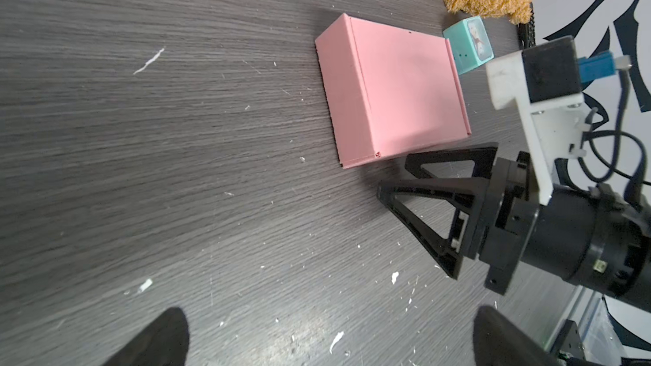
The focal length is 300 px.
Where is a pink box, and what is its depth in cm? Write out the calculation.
Location: (391, 83)
Edges: (377, 23), (407, 153)
Apparent size = √((407 − 377)² + (153 − 23)²) = 133 px
Real size ≈ 10.3 cm
Distance = focal length × real size / apparent size = 300 × 10.3 / 133 = 23.2 cm
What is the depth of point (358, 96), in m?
0.221
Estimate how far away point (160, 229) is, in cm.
16.2
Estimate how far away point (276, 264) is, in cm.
19.9
